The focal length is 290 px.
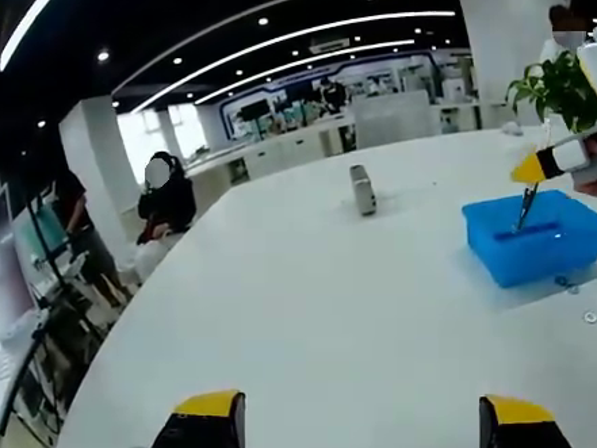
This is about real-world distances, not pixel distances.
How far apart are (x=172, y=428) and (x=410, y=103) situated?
1.755m

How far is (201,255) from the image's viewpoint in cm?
61.6

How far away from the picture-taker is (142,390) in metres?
0.288

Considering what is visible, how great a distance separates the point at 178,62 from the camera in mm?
3546

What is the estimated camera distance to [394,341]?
0.787ft

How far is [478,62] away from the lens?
2.662 meters

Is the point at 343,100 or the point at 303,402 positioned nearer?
the point at 303,402

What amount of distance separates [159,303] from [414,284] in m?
0.445

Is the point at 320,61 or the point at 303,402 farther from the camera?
the point at 320,61

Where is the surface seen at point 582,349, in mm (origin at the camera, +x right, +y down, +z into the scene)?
(233, 101, 133)

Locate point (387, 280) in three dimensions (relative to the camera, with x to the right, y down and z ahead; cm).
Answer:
(10.5, 6.7, 32.4)

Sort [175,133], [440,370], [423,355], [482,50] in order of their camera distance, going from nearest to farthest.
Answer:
1. [440,370]
2. [423,355]
3. [482,50]
4. [175,133]

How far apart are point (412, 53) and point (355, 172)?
5.026 metres

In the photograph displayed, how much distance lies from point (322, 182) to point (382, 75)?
15.292 ft

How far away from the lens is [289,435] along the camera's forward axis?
18.8 cm

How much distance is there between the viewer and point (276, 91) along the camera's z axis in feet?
16.465

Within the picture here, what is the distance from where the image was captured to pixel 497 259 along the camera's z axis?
0.234m
